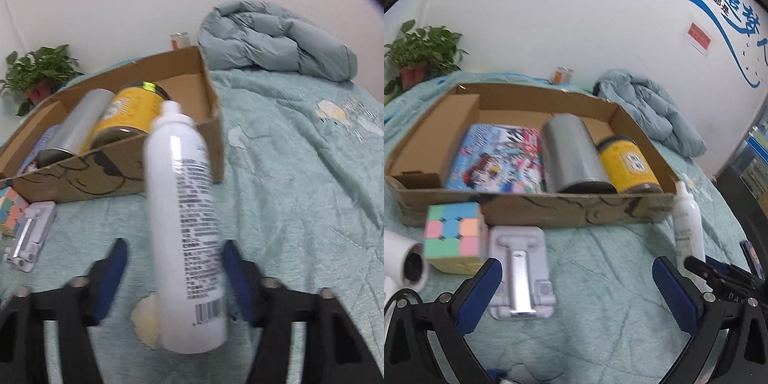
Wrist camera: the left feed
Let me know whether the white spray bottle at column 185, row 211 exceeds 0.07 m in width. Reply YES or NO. NO
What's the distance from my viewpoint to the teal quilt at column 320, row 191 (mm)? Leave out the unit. 169
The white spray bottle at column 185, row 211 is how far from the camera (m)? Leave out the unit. 0.111
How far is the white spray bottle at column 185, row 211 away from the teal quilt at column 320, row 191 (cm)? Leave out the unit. 15.6
